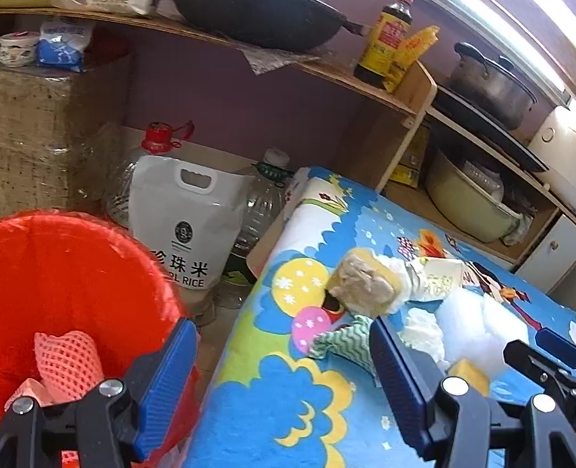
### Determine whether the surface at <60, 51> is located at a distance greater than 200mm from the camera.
Yes.

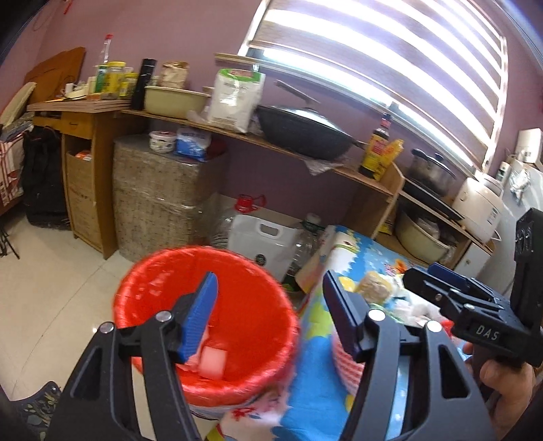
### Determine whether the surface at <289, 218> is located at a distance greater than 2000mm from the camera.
No.

